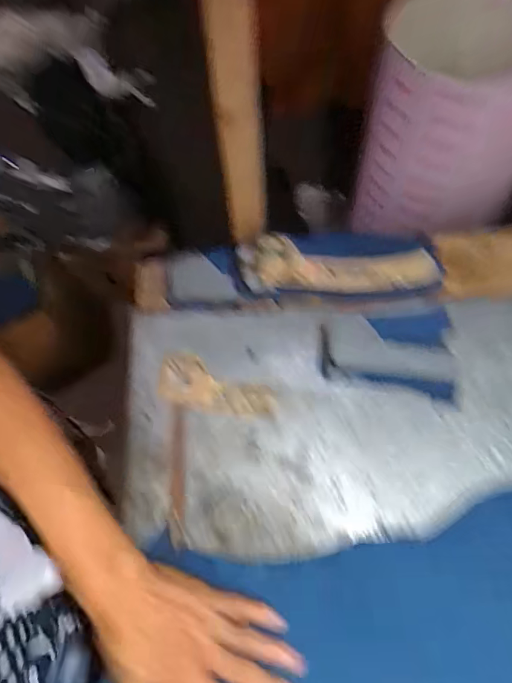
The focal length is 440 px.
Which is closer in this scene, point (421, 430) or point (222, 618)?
point (222, 618)

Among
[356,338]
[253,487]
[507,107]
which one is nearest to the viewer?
[253,487]

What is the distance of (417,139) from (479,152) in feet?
0.314

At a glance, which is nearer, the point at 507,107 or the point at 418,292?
the point at 418,292

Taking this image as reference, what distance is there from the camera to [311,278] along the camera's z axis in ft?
1.630

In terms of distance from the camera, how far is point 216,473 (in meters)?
0.443

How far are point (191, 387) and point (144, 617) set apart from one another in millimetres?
213

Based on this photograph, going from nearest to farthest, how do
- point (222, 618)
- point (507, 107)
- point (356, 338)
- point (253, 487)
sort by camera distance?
point (222, 618) → point (253, 487) → point (356, 338) → point (507, 107)

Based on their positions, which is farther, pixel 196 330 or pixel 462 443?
pixel 196 330

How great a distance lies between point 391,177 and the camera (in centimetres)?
79.7

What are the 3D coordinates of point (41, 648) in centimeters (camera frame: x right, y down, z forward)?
(-16.2, 23.3, 33.6)

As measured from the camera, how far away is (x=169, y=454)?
45.1cm

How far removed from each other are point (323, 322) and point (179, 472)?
0.220 m

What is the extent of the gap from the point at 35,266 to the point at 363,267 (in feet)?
4.050

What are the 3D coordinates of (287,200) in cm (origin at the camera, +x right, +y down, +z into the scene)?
(9.1, -40.5, 128.0)

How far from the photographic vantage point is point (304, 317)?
49.8 centimetres

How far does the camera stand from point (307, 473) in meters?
0.442

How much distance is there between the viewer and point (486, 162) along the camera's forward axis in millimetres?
701

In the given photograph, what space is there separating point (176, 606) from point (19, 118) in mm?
1306

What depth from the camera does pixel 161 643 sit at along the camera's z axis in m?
0.356

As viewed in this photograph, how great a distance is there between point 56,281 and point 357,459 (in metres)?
1.288

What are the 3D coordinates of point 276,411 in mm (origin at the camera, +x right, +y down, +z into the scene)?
(21, 75, 470)

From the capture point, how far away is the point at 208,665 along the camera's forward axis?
1.178ft
